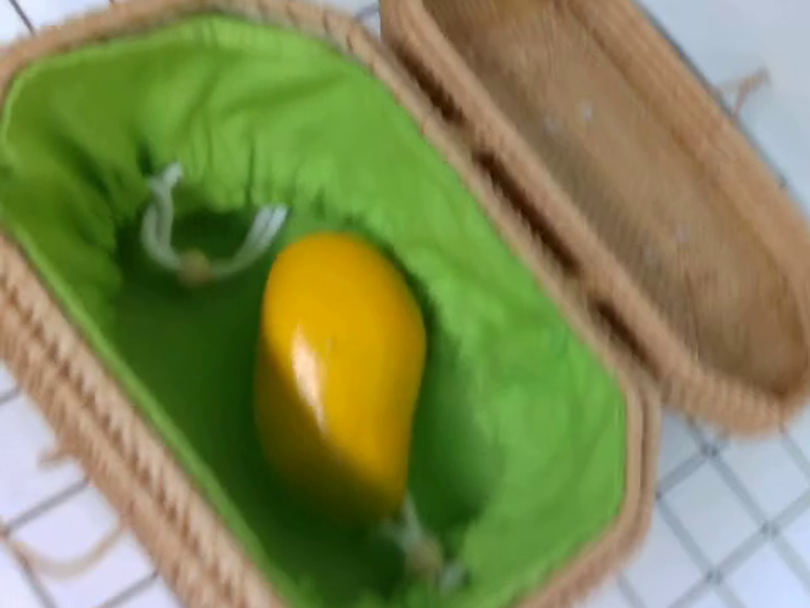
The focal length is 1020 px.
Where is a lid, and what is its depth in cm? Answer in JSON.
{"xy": [627, 177], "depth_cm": 55.1}
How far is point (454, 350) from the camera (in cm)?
41.6
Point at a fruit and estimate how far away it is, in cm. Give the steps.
Position in the image: (340, 365)
Edge pixels: (328, 505), (352, 236)
Apparent size = √((352 − 328)² + (505 − 236)²) = 270 px
Actual size ≈ 10.5 cm
Depth = focal length × actual size / apparent size = 1020 × 10.5 / 270 = 39.7 cm
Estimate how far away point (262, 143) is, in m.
0.423
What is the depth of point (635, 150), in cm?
55.9
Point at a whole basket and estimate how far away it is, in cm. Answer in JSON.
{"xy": [102, 382], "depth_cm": 31.4}
